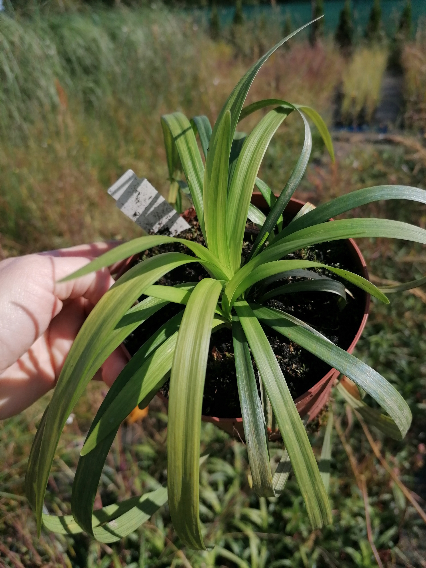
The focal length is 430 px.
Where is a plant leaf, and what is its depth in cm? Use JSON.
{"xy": [89, 364], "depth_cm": 18.0}
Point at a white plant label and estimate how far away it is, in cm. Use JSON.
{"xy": [146, 205], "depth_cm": 27.8}
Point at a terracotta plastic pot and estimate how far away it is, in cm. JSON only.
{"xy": [327, 381], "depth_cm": 24.8}
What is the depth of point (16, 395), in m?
0.319
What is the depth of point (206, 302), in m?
0.200
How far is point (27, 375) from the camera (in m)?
0.325
